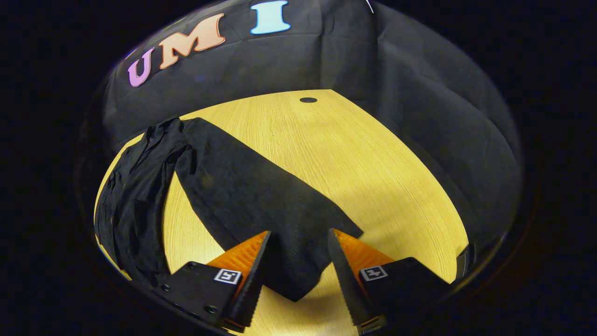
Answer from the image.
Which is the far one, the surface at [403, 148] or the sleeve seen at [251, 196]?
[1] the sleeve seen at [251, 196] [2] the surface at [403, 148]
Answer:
[2] the surface at [403, 148]
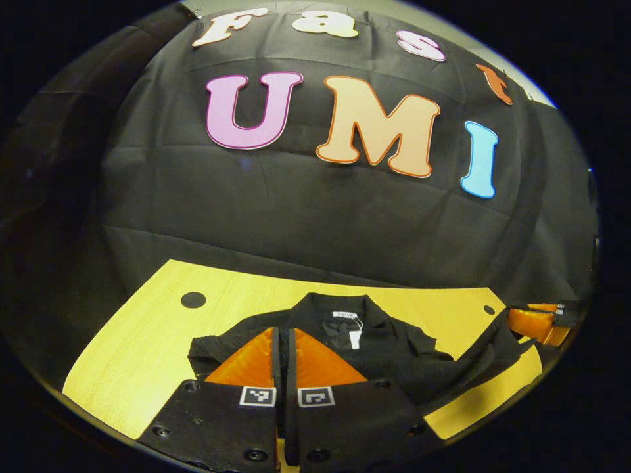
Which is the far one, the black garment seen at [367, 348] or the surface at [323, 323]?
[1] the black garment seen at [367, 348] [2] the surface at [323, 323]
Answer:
[2] the surface at [323, 323]
